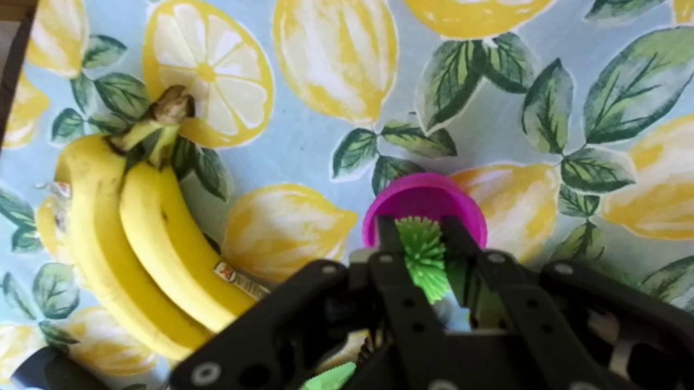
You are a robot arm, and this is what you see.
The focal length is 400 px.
Estimate the camera's range to the spiky ball at <422, 260>. Reply in plain English.
Answer:
Measured from the camera, the spiky ball at <422, 260> is 16.0 centimetres away.
Is the magenta-purple cup at <420, 196> less than 8 centimetres out from the lens?
Answer:
no
Next, the distance between the magenta-purple cup at <420, 196> and the spiky ball at <422, 260>. Reply in plain English.
Answer:
The straight-line distance between the magenta-purple cup at <420, 196> and the spiky ball at <422, 260> is 4.6 centimetres.
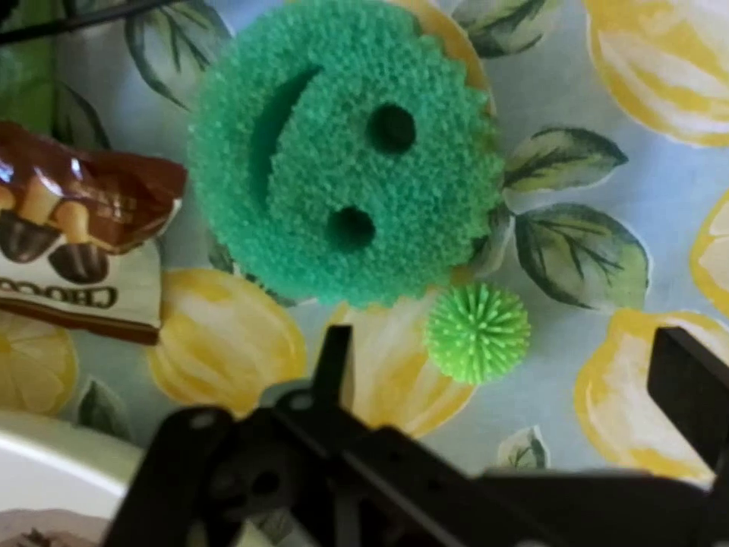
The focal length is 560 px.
Estimate the camera's range to the lemon-print tablecloth at <664, 205>. Reply in plain English.
Answer:
Measured from the camera, the lemon-print tablecloth at <664, 205> is 19.4 centimetres away.
Is the spot at <419, 523> less than 10 centimetres out from the lens?
Answer:
yes
Next, the distance between the small green spiky ball at <478, 333> and the green sponge at <326, 163>. Reply in plain English.
Answer:
The straight-line distance between the small green spiky ball at <478, 333> and the green sponge at <326, 163> is 7.8 centimetres.
